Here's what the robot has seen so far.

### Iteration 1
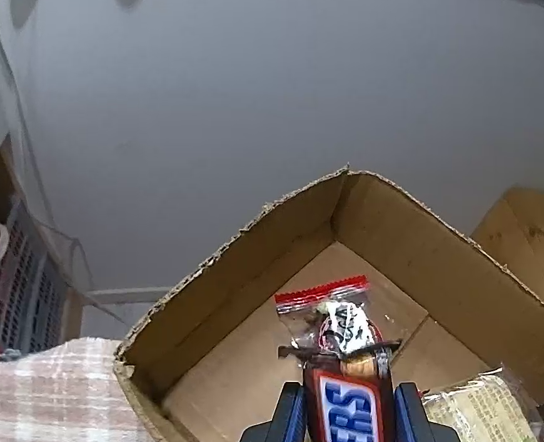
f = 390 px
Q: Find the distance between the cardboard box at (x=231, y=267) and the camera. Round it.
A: approx. 7 inches

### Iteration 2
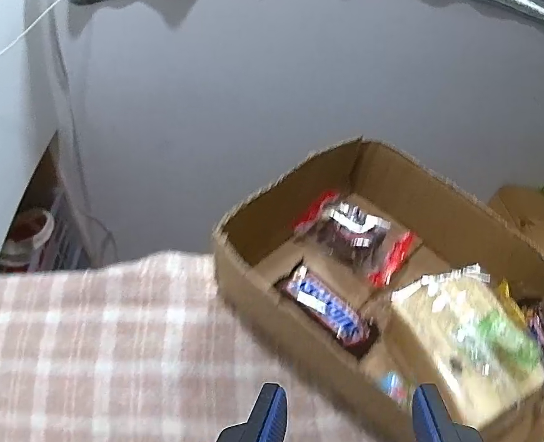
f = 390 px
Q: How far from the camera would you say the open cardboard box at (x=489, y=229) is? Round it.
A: approx. 11 inches
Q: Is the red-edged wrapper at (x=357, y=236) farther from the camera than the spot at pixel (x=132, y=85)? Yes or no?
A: no
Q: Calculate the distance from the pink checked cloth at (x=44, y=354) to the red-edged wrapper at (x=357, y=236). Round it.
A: approx. 10 inches
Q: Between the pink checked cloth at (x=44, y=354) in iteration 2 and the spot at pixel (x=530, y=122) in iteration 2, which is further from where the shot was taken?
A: the spot at pixel (x=530, y=122) in iteration 2
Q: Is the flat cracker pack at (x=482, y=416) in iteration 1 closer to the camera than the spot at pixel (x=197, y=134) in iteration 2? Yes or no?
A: yes
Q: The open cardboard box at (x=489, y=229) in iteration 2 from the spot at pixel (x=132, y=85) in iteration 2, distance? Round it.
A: approx. 23 inches
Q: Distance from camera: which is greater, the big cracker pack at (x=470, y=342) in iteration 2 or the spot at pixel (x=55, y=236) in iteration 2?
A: the spot at pixel (x=55, y=236) in iteration 2
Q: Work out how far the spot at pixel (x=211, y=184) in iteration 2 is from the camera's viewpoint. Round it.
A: approx. 31 inches
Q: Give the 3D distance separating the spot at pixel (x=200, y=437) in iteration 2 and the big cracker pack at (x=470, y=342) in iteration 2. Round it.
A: approx. 7 inches
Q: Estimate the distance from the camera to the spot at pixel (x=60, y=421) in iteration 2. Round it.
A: approx. 8 inches
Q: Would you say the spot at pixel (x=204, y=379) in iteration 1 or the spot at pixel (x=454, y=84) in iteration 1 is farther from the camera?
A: the spot at pixel (x=454, y=84) in iteration 1
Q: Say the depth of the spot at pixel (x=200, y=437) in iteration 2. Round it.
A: approx. 8 inches
